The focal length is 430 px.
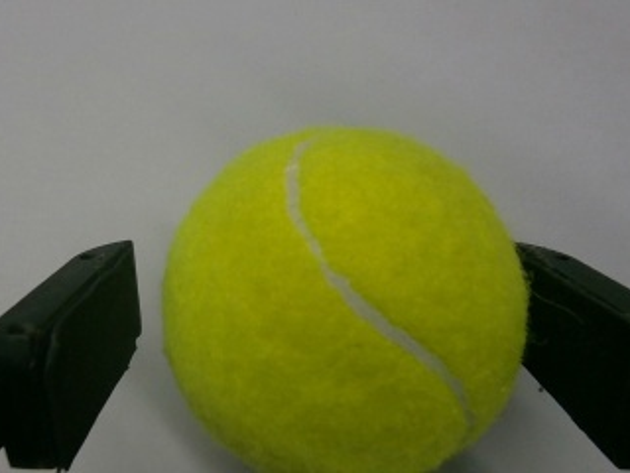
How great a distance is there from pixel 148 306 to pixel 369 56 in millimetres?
107

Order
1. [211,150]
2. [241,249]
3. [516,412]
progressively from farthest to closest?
[211,150] → [516,412] → [241,249]

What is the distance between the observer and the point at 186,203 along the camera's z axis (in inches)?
5.05

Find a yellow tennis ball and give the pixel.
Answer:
(347, 296)

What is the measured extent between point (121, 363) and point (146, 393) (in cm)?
3.8

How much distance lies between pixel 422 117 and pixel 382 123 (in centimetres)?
1.3

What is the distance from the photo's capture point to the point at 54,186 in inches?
5.15

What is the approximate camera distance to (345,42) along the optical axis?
0.148 m

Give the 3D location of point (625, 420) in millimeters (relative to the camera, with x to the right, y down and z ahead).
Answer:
(47, 28, 68)

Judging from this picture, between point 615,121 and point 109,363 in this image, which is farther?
point 615,121

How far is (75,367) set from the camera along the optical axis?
6.2cm

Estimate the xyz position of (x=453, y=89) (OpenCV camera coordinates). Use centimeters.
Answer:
(4.4, -4.7, 14.1)

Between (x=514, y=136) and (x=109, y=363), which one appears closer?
(x=109, y=363)

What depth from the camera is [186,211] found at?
12.7cm

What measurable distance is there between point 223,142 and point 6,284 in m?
0.078

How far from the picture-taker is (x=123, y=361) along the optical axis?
7.8cm

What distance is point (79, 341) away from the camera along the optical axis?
63mm

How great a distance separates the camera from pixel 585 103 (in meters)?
0.139
